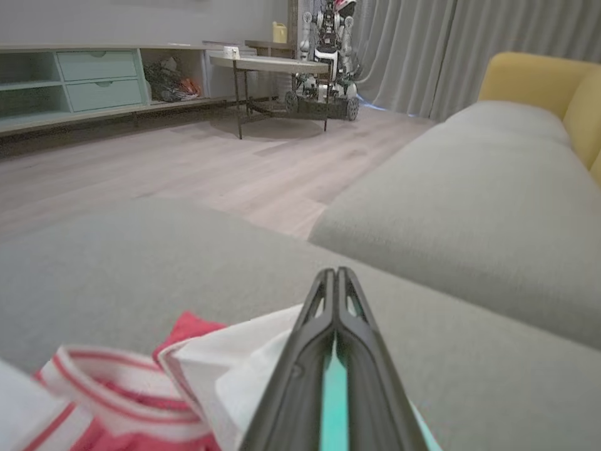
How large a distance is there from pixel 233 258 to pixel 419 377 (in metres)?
0.223

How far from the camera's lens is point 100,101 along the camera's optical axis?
1714mm

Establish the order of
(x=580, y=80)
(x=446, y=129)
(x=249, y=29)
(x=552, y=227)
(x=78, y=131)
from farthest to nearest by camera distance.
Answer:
(x=249, y=29) > (x=78, y=131) > (x=580, y=80) > (x=446, y=129) > (x=552, y=227)

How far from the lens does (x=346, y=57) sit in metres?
2.430

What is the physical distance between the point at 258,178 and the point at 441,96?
2244mm

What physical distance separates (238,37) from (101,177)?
1738 mm

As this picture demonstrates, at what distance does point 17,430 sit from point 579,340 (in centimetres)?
51.8

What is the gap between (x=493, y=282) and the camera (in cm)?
39.1

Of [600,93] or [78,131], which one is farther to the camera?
[78,131]

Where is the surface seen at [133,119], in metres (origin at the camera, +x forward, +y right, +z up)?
(2.258, -1.157, 0.735)

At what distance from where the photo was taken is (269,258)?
35.9 cm

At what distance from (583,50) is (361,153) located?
200.6 cm

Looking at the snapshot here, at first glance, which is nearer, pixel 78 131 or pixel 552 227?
pixel 552 227

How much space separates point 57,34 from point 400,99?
8.737 ft

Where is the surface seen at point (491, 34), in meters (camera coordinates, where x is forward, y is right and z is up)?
(2.407, 1.588, 1.600)

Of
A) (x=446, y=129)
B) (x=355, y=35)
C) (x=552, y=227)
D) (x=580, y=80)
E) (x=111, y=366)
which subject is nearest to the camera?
(x=111, y=366)

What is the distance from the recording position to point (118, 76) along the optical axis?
5.686 feet

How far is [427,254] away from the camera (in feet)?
1.429

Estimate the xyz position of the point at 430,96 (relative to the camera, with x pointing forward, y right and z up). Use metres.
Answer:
(2.859, 1.247, 1.228)

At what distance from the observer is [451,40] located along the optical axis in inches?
101.99

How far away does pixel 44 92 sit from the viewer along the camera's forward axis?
5.600 ft

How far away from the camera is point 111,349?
24.5 centimetres

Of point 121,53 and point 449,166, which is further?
point 121,53
